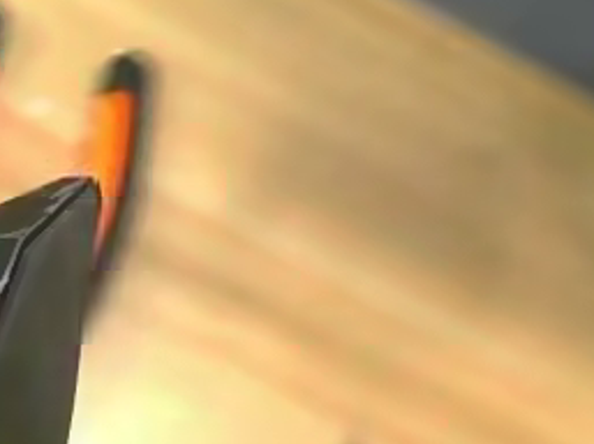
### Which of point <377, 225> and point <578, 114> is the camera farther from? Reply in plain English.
Comparing point <578, 114> and point <377, 225>, the more distant object is point <578, 114>.

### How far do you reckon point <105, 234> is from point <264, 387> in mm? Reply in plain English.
Between point <105, 234> and point <264, 387>, the distance is 50 millimetres.

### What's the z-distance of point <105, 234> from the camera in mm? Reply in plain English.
The camera sees point <105, 234> at a depth of 209 millimetres.

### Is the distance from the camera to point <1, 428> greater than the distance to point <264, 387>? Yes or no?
No

